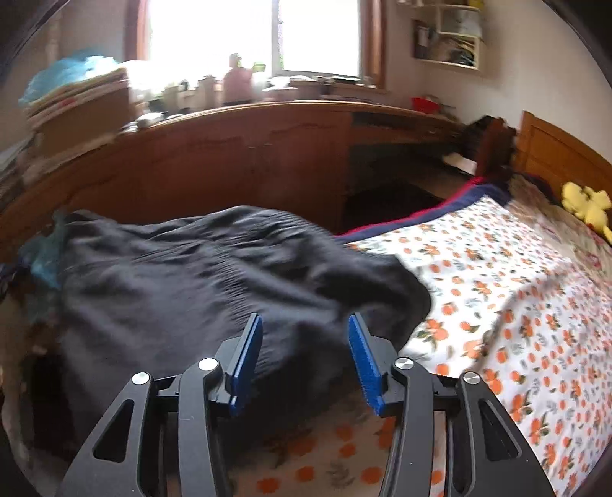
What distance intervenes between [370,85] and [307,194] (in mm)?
1074

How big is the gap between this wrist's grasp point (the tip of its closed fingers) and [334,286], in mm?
74

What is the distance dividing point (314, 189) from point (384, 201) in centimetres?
38.0

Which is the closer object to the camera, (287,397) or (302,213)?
(287,397)

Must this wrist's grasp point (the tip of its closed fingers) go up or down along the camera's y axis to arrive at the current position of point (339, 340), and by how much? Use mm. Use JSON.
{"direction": "down", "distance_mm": 25}

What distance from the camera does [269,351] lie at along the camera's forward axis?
0.15m

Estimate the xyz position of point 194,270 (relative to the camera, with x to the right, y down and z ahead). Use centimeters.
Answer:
(-10.7, 1.1, 20.7)

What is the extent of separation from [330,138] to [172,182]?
2.036 ft

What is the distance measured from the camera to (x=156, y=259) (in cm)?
21.1

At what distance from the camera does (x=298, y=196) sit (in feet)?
3.04

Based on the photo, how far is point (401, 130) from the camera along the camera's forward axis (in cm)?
104.1

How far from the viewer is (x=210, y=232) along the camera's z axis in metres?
0.25

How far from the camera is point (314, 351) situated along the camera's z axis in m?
0.17

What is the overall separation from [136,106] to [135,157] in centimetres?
18.7

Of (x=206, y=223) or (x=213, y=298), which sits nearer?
(x=213, y=298)

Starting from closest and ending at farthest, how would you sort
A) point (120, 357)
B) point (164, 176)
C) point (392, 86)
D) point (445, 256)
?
point (120, 357)
point (445, 256)
point (164, 176)
point (392, 86)

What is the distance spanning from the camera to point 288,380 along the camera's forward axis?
0.15 metres

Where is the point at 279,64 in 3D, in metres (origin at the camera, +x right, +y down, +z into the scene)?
(-0.150, -1.093, 0.970)

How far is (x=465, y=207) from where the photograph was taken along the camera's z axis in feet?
2.17

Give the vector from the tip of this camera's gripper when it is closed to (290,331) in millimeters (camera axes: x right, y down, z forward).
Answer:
(-13, 16, 36)

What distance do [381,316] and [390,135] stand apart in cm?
113.9

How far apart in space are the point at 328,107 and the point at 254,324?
0.92 m

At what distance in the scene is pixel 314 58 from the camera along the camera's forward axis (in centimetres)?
105.2

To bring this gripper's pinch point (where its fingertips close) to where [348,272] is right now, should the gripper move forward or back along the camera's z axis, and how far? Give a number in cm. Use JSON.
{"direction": "forward", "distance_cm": 6.7}

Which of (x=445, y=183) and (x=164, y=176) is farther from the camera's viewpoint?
(x=445, y=183)

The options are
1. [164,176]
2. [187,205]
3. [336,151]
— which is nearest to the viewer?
[164,176]

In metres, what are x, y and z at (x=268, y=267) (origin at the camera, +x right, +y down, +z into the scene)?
(-0.034, 0.007, 0.214)
